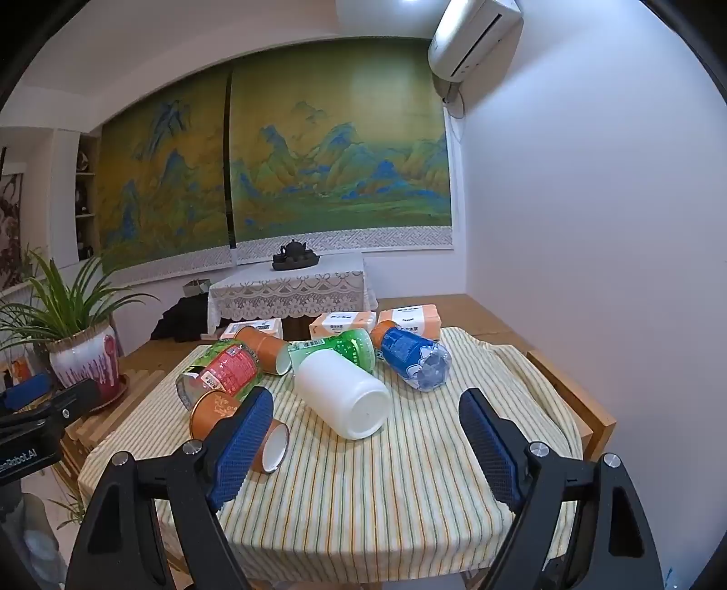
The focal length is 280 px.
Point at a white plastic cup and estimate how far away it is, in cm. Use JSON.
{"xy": [349, 398], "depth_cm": 25.7}
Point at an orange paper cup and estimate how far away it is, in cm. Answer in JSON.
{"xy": [271, 349], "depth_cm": 40.2}
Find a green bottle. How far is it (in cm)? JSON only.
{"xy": [354, 345], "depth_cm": 38.6}
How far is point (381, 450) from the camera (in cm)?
26.6
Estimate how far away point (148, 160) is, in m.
1.46
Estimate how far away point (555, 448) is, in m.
0.22
